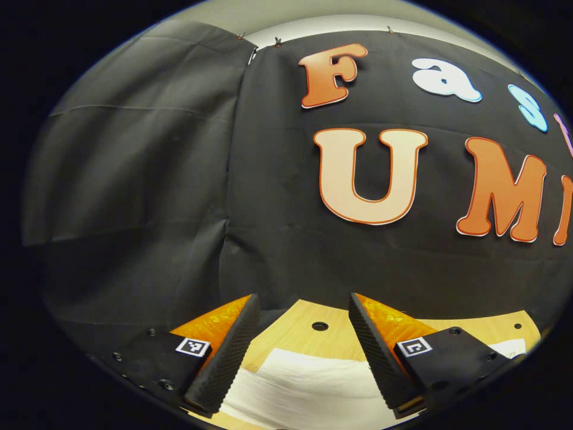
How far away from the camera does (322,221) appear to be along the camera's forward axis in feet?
2.029

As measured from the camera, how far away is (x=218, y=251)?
663 mm

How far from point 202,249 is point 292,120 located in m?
0.617

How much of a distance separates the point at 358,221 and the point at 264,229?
1.063ft

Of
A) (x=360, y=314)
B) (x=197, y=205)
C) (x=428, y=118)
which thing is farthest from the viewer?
(x=197, y=205)

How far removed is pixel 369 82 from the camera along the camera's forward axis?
0.446 m

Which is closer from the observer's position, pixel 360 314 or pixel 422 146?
pixel 360 314

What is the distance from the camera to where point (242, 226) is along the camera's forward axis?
26.60 inches

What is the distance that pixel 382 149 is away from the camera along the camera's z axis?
1.551ft

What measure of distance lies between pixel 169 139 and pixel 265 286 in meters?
0.701

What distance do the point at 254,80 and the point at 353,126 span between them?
51.2cm

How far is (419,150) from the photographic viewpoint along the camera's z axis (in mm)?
408

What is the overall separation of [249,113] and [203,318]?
2.468 ft

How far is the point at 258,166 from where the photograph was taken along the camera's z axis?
65.2 cm

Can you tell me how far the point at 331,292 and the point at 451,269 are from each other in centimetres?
43.7

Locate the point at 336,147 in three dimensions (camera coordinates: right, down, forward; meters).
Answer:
(0.153, -0.241, 0.546)

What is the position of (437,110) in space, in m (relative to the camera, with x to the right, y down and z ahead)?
(0.435, -0.363, 0.346)

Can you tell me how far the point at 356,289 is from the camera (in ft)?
1.918

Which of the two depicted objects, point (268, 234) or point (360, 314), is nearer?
point (360, 314)

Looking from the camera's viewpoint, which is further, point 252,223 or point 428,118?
point 252,223

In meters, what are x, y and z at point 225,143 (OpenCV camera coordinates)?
(-0.231, -0.304, 0.646)

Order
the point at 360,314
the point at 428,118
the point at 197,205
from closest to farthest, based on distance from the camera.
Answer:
the point at 360,314
the point at 428,118
the point at 197,205

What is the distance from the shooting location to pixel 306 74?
57.6 cm
